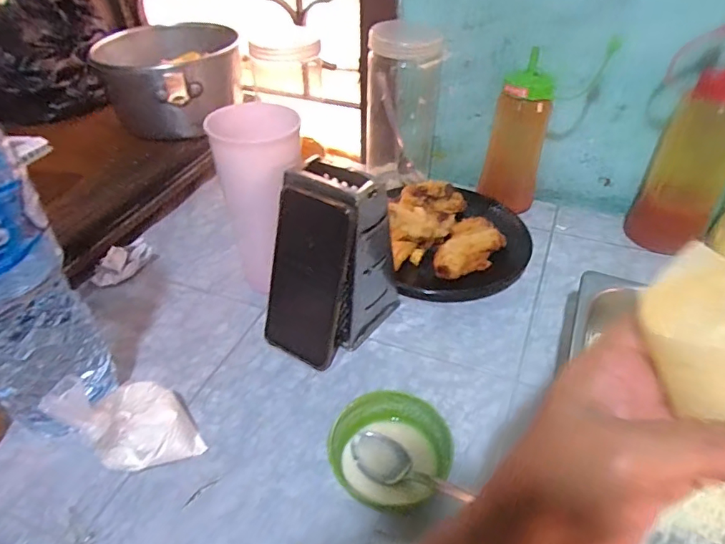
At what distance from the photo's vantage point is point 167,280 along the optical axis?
0.586m

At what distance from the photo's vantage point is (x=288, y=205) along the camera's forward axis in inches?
17.74

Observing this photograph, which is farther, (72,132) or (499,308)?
(72,132)

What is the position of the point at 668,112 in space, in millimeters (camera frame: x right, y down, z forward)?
(364, -189, 588)

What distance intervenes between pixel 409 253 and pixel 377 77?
0.240 m

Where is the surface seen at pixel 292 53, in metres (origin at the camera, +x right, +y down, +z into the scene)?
(-0.087, -0.271, 0.615)

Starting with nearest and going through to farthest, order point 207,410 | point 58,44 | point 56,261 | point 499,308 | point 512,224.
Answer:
1. point 56,261
2. point 207,410
3. point 499,308
4. point 512,224
5. point 58,44

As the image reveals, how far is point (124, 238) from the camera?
618 millimetres

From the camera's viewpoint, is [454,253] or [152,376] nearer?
[152,376]

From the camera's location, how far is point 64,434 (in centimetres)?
43.2

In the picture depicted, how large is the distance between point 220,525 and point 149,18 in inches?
28.70

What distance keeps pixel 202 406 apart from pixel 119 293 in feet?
0.653

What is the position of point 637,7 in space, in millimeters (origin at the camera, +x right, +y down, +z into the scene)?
(300, -289, 541)

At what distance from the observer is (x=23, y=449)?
423 millimetres

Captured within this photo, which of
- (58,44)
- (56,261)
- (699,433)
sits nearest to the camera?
(699,433)

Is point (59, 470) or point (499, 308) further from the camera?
point (499, 308)

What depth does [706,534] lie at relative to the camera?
36.1cm

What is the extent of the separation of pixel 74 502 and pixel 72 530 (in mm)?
23

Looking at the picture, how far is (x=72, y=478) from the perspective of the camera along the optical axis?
398 millimetres

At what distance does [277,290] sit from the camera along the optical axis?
0.492 m

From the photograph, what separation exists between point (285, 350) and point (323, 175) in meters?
0.179

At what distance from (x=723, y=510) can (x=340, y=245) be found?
14.17 inches

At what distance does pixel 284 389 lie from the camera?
469mm
